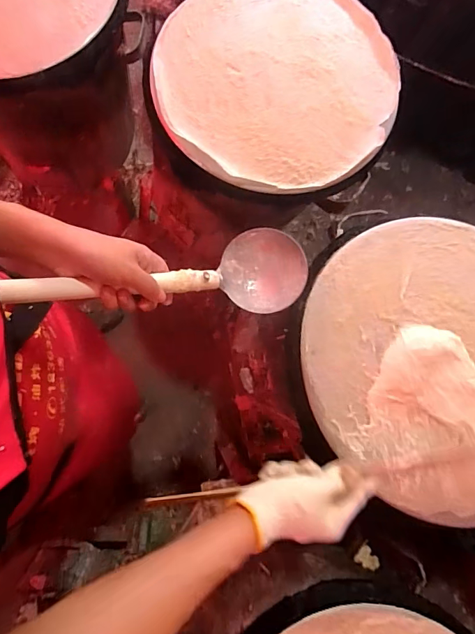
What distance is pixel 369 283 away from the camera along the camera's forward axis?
1.899ft

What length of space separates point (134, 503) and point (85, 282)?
1.102 m

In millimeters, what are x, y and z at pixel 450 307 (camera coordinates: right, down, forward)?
(268, -26, 599)

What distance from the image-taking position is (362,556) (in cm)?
71.0

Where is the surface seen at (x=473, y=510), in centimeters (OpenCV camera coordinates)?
(26.7, 21.5, 59.8)

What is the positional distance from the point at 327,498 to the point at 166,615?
0.188 metres

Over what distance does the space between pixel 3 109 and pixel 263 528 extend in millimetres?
721

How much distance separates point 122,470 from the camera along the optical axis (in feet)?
4.316

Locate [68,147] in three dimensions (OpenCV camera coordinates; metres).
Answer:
(-0.368, -0.368, 0.774)

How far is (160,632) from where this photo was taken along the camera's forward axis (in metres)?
0.381

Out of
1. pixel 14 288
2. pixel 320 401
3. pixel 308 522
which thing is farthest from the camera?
pixel 320 401

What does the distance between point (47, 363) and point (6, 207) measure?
19.0 cm

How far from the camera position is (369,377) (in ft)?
1.871

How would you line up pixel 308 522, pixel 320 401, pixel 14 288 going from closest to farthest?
1. pixel 14 288
2. pixel 308 522
3. pixel 320 401

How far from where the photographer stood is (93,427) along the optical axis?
60.2 cm

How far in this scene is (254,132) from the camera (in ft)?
1.864

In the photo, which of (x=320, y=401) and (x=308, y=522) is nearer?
(x=308, y=522)

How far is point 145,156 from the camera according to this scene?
1.346m

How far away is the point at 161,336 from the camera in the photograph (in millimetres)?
1330

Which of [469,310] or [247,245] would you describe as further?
[469,310]

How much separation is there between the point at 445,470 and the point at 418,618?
0.542 ft

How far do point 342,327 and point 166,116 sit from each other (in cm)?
37.9
